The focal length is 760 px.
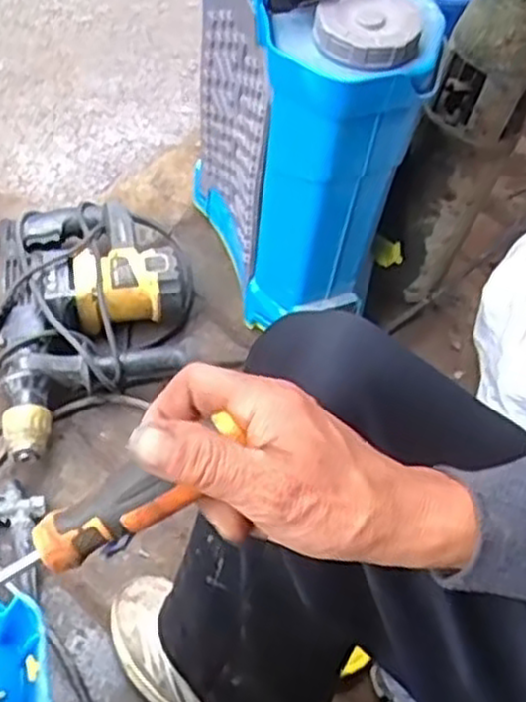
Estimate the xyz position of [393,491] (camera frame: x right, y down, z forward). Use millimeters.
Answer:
(57, 61, 342)

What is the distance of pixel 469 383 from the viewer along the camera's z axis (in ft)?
3.476

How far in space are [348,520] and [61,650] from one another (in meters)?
0.581

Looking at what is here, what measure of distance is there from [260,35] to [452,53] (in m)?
0.233

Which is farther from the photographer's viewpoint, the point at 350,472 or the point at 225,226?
the point at 225,226

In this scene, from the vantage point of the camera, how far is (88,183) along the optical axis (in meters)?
1.470

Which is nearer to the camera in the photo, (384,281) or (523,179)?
(384,281)

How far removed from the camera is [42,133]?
154.1 centimetres

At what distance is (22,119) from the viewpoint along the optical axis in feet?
5.102

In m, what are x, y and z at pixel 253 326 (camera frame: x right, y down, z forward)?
(-0.015, -0.035, 1.077)

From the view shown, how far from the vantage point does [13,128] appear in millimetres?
1537

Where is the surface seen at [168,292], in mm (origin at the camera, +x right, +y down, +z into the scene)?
(-124, -77, 995)

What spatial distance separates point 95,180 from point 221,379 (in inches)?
47.72

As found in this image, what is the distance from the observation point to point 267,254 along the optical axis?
95.5cm

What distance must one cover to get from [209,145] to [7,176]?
0.580 meters

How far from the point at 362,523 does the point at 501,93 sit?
0.654 m

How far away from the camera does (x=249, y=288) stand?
1033 millimetres

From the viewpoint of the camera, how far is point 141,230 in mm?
1151

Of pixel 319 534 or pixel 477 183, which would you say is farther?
pixel 477 183

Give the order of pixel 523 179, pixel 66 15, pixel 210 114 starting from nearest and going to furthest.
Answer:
pixel 210 114 → pixel 523 179 → pixel 66 15

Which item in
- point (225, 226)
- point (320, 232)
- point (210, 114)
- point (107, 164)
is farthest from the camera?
point (107, 164)

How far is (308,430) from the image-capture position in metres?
0.337

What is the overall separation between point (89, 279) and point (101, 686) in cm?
47.5
